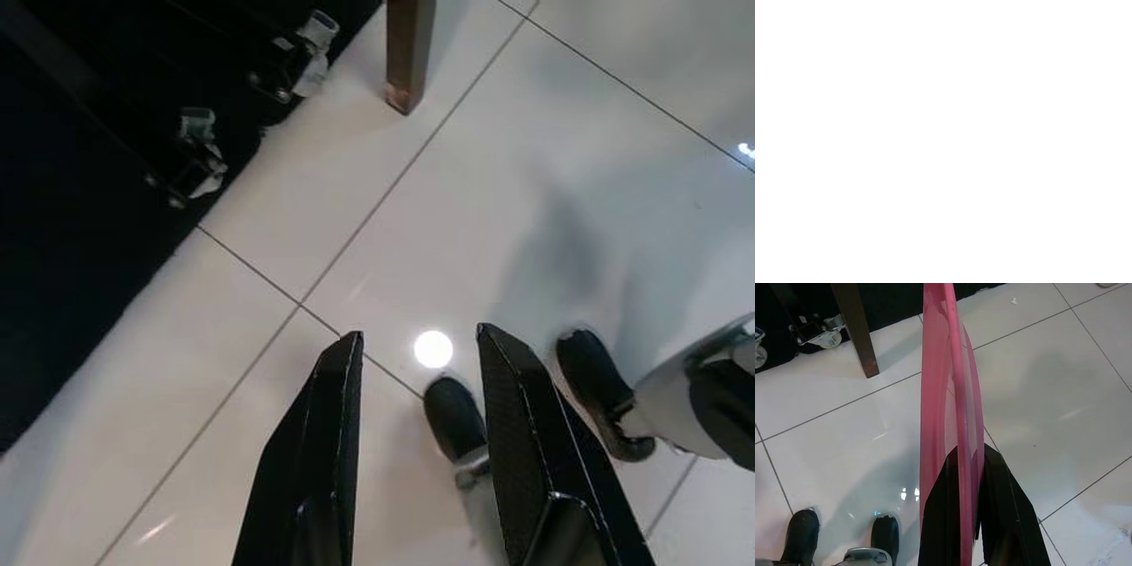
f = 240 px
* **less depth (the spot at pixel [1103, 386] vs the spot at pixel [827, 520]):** the spot at pixel [827, 520]
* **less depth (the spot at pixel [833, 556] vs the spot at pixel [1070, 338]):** the spot at pixel [833, 556]
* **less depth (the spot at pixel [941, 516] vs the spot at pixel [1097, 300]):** the spot at pixel [941, 516]
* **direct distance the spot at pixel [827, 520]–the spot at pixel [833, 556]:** 9.2 centimeters
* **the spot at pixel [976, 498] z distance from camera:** 7.3 centimeters
